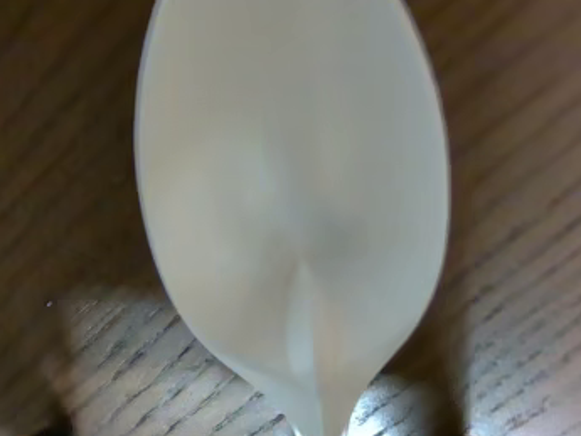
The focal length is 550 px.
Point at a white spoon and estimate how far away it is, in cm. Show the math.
Pixel: (293, 196)
Edges: (164, 279), (437, 279)
Apparent size = 437 - 164 = 273 px
Actual size ≈ 3.8 cm
Distance = focal length * actual size / apparent size = 550 * 3.8 / 273 = 7.7 cm
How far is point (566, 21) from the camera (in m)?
0.067
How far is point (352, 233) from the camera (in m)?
0.076
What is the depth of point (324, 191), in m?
0.073
